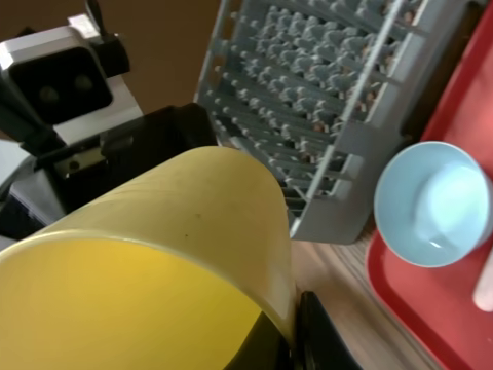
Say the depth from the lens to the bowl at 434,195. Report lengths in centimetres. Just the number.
35.7
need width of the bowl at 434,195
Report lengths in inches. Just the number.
4.6
